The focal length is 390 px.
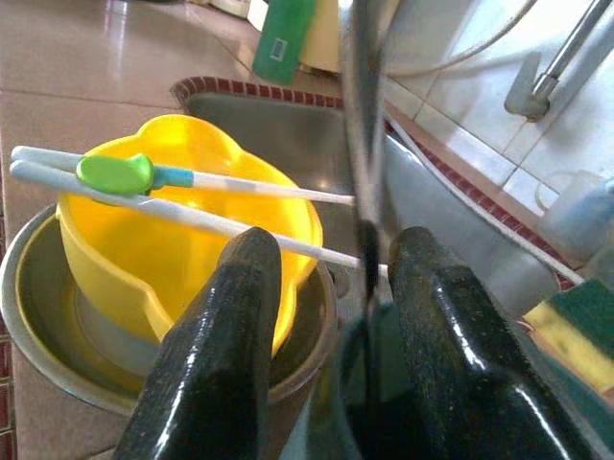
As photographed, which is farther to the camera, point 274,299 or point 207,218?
point 207,218

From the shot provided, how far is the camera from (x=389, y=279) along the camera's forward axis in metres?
0.100

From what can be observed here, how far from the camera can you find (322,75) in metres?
0.642

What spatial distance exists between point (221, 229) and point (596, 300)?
0.326 meters

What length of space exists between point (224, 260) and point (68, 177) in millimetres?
99

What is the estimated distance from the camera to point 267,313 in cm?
7.4

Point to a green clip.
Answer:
(114, 172)

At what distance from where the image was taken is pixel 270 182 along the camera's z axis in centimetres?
21.5

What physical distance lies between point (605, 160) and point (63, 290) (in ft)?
1.817

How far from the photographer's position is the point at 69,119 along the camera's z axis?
300 millimetres

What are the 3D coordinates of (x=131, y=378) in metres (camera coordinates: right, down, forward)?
(-0.070, 0.060, 0.154)

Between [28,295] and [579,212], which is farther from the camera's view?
[579,212]

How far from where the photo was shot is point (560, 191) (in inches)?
19.50

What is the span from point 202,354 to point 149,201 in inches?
4.17

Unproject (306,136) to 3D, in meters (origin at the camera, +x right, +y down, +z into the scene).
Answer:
(-0.002, -0.137, 0.592)

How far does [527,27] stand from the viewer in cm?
50.8

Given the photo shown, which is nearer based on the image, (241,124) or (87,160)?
(87,160)

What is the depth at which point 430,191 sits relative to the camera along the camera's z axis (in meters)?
0.537
